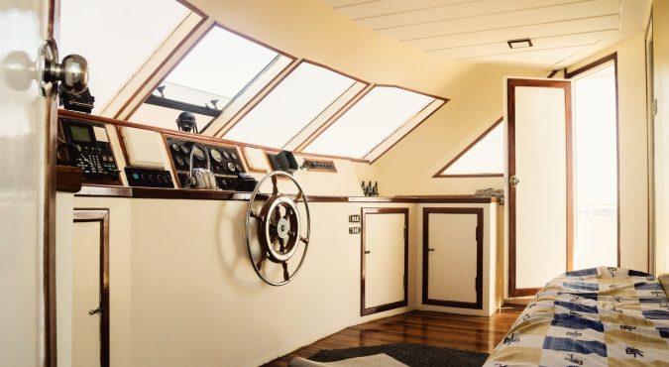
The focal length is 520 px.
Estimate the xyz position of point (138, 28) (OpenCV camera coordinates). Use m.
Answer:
(-1.05, -0.83, 2.78)

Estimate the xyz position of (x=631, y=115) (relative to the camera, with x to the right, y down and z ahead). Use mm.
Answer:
(2179, -497, 3783)

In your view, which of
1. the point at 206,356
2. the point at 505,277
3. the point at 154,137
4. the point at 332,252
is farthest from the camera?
the point at 505,277

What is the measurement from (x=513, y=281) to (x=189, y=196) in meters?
3.07

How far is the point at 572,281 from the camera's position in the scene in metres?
2.06

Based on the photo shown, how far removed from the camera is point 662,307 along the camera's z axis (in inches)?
59.6

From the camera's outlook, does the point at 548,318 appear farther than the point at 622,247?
No

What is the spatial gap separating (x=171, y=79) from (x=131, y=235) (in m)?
1.43

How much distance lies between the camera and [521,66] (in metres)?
4.55

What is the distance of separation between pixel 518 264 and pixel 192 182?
292 cm

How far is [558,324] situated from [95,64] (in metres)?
2.63

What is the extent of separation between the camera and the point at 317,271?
11.1 feet

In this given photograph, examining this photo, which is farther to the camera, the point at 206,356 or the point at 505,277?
the point at 505,277

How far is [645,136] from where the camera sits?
3.69m

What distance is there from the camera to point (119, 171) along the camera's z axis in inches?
100

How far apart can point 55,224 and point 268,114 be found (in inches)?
131

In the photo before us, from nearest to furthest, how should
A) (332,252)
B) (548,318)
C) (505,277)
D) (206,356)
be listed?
(548,318), (206,356), (332,252), (505,277)

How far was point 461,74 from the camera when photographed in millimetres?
4547

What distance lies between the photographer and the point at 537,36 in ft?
11.9

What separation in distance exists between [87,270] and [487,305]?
3.30 m

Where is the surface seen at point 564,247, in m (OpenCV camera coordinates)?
(1.97, 0.55, 4.43)

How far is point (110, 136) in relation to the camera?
2.65m

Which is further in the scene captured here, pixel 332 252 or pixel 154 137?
pixel 332 252
